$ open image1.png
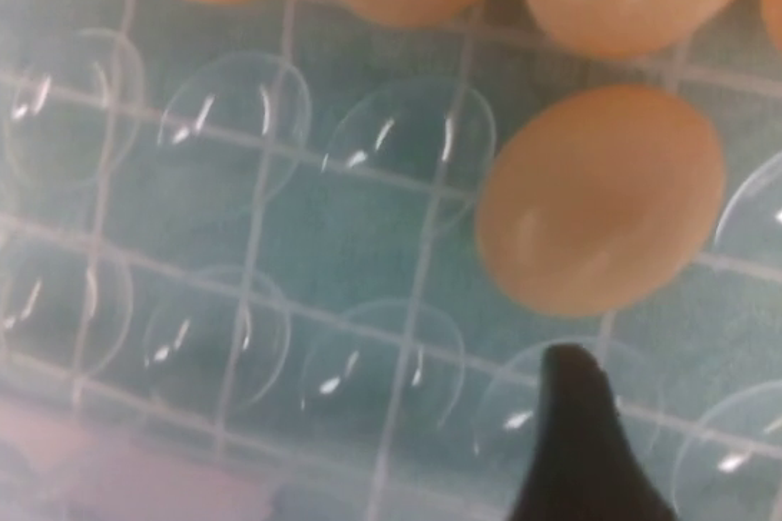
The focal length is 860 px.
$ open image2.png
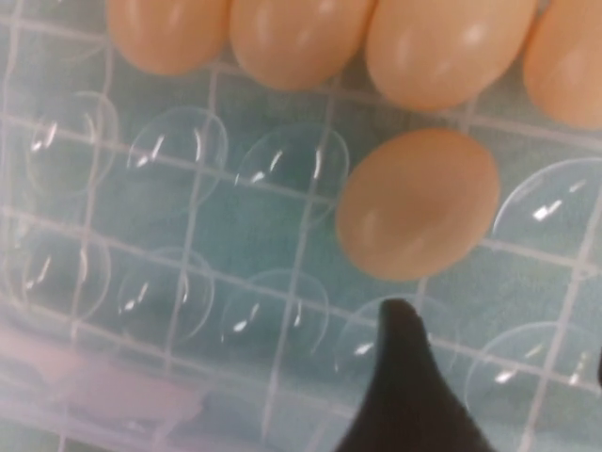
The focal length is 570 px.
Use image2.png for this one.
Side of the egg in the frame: right.
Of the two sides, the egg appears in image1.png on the right.
